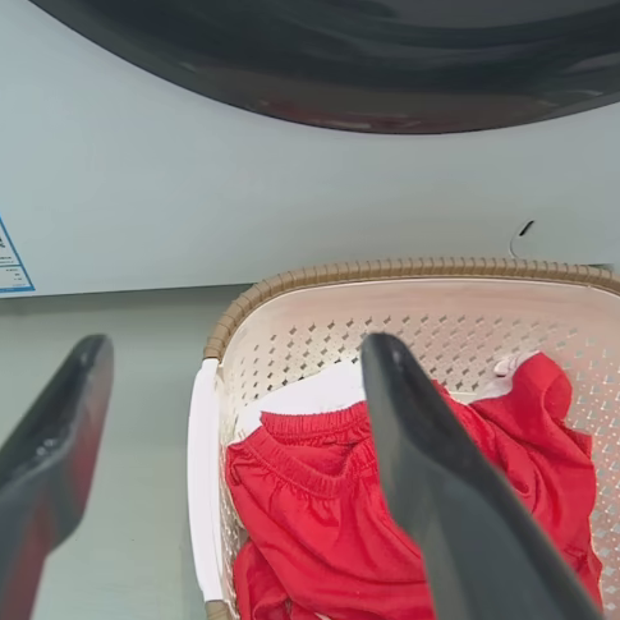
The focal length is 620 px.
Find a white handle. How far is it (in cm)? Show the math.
Position in the image: (205, 395)
Endpoints: (201, 366), (205, 601)
Span in pixels = √((205 − 201)² + (601 − 366)²) = 235 px
Physical span ≈ 11.0 cm
Distance = focal length × physical span ÷ span in pixels = 620 × 11.0 ÷ 235 = 29.0 cm
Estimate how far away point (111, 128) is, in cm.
34.5
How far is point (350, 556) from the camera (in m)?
0.37
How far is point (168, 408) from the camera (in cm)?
47.5
